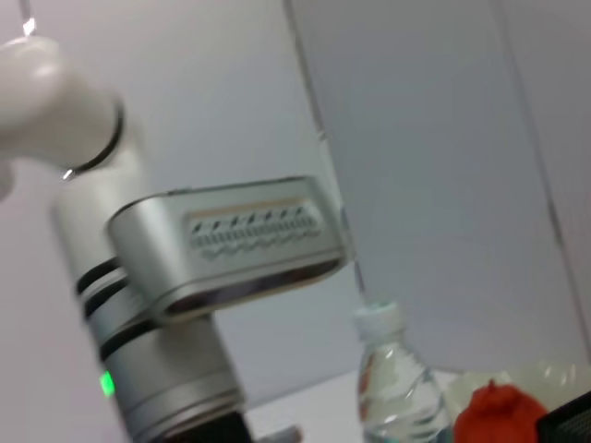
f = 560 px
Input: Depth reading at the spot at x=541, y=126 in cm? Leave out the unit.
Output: 57.8
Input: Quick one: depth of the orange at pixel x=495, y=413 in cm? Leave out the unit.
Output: 47.2
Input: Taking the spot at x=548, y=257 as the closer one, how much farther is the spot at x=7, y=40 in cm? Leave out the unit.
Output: 17.1
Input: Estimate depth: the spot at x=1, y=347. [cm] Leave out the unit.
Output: 74.0
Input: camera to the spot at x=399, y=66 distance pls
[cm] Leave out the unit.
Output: 74.2
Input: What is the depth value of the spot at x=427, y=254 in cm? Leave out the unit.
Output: 78.1
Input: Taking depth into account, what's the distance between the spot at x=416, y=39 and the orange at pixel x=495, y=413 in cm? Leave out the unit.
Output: 45.4
